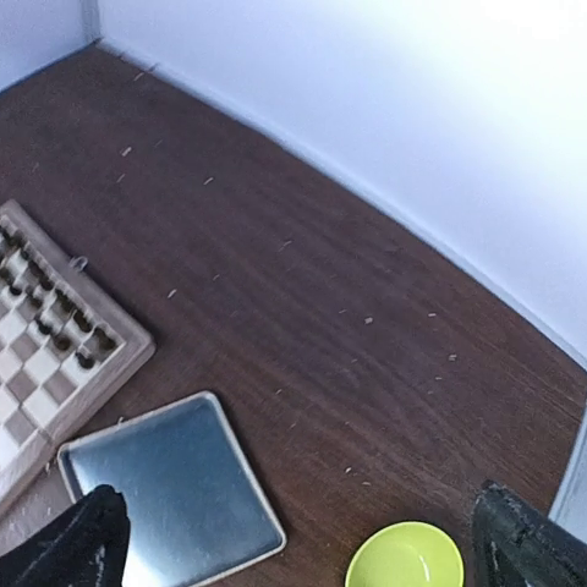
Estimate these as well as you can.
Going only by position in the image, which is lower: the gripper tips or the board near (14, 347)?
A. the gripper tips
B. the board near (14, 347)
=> A
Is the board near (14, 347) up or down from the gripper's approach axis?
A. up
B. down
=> B
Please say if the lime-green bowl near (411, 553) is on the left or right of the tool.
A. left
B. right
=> B
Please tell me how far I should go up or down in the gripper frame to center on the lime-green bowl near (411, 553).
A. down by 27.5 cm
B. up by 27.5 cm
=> A
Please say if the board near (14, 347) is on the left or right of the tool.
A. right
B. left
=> B
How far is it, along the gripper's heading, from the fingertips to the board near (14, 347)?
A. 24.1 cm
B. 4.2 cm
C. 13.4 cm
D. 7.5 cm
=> A
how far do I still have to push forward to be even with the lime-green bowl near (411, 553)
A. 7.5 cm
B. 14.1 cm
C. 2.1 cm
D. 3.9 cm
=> B
